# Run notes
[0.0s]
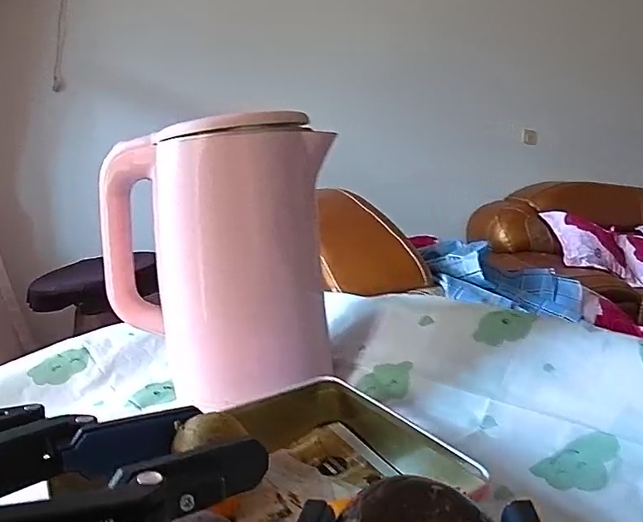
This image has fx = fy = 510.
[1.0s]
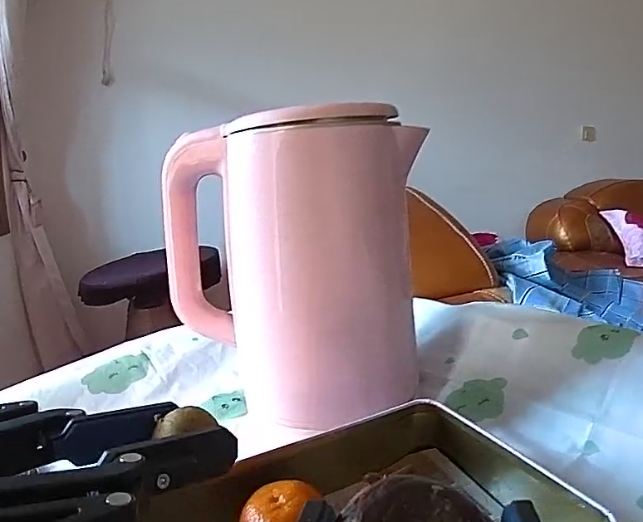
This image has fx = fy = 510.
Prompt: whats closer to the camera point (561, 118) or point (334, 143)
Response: point (334, 143)

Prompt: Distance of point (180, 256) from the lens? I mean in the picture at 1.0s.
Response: around 39.1 cm

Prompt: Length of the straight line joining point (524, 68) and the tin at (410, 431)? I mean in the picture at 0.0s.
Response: around 292.0 cm

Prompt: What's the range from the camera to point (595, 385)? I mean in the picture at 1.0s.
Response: around 31.6 cm

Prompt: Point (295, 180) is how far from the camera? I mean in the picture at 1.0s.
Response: around 31.7 cm

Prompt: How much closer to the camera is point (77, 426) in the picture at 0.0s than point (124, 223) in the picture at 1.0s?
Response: 221.5 cm

